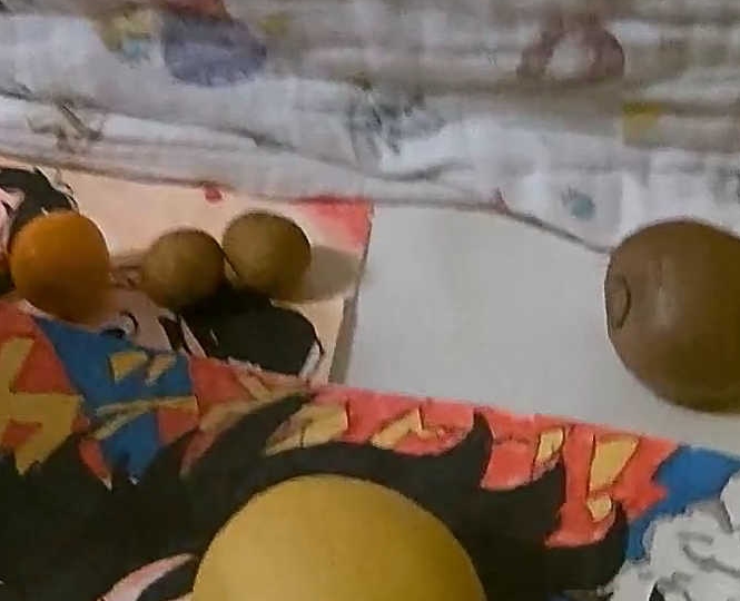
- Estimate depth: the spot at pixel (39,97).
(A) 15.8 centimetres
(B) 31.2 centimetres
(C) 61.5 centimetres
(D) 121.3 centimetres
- B
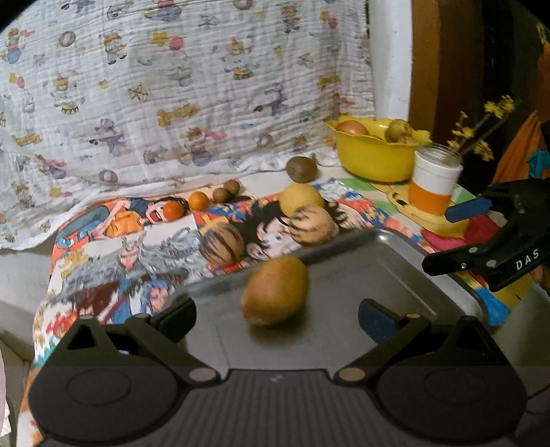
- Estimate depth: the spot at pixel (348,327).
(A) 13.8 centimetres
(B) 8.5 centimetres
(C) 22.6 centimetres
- C
